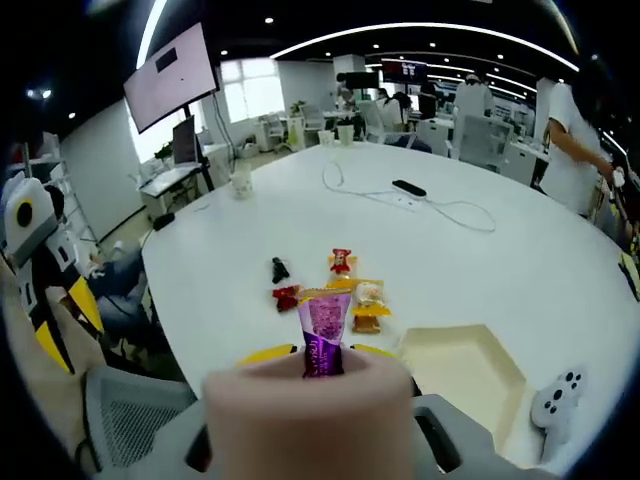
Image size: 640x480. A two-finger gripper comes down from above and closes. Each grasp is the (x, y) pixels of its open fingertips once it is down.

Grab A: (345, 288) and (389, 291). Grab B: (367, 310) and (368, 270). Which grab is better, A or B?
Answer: A

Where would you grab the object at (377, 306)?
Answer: [[348, 304], [388, 302]]

